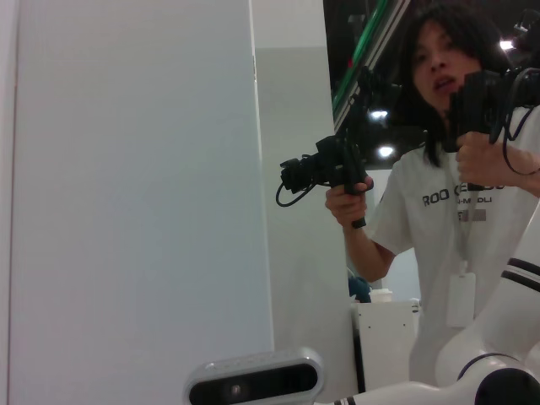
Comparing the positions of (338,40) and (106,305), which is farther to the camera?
(338,40)

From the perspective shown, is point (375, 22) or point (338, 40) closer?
point (375, 22)

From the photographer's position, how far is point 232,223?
81.5 centimetres

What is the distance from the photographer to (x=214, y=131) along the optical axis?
0.836 metres

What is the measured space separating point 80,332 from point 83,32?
483mm

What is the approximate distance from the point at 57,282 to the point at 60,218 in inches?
3.85

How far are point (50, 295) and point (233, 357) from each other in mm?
295

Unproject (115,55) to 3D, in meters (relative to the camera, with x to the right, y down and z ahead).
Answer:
(-0.245, -0.247, 0.850)

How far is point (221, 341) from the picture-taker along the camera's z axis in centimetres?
78.9

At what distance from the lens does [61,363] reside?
0.777 m

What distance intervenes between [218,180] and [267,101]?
1.227 m

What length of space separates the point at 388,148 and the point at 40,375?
14.749 feet

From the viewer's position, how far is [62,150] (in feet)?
2.702

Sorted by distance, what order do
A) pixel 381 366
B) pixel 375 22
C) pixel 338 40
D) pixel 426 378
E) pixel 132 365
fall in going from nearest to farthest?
pixel 132 365 < pixel 426 378 < pixel 381 366 < pixel 375 22 < pixel 338 40

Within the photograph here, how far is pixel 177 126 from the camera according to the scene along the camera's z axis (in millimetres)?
835

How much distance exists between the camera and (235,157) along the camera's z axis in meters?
0.832

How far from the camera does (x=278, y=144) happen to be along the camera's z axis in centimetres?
196.8

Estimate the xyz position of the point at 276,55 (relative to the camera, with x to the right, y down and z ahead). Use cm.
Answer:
(4.6, -59.2, 202.6)

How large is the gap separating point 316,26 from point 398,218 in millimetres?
1187

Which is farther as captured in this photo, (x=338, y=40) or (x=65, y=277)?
(x=338, y=40)

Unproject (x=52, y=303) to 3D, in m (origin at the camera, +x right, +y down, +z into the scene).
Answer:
(-0.322, 0.149, 0.790)

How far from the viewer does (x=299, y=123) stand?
6.511ft

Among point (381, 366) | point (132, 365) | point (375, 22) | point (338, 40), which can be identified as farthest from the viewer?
point (338, 40)
